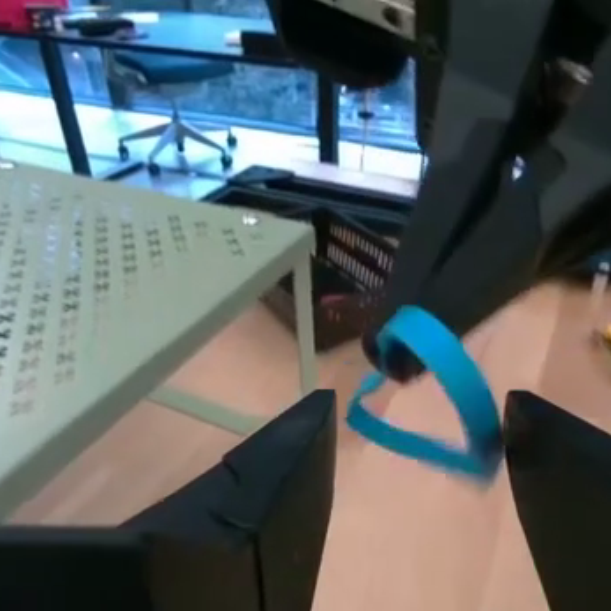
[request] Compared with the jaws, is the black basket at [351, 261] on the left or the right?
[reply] left
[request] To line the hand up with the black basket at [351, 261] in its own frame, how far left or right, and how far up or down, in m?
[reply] 0.025 left, 0.076 down
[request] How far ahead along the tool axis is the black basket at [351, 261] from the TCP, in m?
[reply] 0.417
